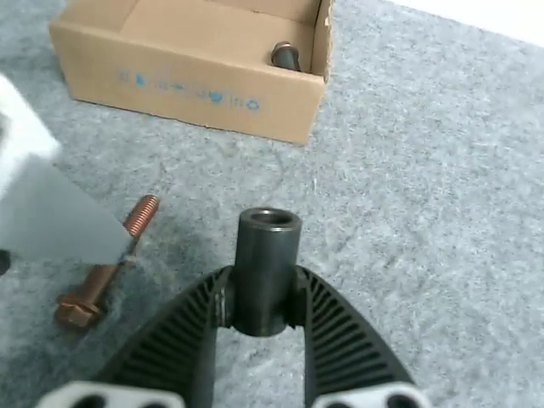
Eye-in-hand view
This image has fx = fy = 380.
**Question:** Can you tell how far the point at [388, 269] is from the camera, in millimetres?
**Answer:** 209 millimetres

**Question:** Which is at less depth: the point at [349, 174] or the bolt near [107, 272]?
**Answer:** The bolt near [107, 272]

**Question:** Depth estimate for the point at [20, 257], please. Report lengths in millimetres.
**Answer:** 180 millimetres

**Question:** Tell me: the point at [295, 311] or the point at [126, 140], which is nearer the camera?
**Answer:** The point at [295, 311]

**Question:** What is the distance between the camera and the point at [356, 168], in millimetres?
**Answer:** 247 millimetres

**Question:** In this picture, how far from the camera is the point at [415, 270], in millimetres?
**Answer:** 211 millimetres

